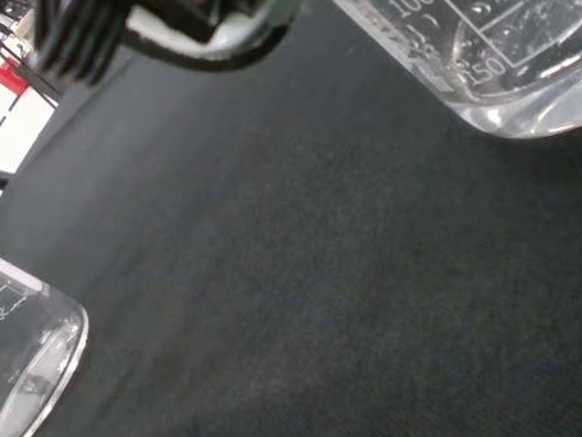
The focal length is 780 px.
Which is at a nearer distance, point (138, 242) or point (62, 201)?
point (138, 242)

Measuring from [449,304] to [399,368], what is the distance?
0.01 m

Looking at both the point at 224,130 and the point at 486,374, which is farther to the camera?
the point at 224,130

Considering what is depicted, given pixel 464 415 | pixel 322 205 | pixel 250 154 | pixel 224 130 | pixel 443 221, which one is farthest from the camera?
pixel 224 130

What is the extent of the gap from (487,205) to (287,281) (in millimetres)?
60

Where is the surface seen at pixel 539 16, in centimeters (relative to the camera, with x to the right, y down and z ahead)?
(3.7, -3.0, 11.4)

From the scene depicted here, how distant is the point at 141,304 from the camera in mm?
254

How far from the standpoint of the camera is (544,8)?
113 millimetres

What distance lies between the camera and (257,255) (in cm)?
20.4

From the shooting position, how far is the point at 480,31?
117mm

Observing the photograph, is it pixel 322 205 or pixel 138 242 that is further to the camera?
pixel 138 242

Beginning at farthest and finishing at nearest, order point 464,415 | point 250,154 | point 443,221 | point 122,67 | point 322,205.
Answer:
point 122,67 > point 250,154 > point 322,205 > point 443,221 > point 464,415

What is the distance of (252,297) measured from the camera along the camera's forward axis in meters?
0.19

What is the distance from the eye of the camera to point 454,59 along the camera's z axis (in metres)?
0.12

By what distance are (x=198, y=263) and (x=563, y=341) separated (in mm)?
144

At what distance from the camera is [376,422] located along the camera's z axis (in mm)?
129

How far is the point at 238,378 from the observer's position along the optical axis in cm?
17.4

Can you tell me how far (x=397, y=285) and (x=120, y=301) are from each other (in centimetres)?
14.7

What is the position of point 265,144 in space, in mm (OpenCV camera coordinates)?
(-8, -24, 250)

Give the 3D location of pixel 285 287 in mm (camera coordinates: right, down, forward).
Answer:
(-1, 16, 182)

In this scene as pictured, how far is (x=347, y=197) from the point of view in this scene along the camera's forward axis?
18.4 centimetres

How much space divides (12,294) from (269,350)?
136 mm
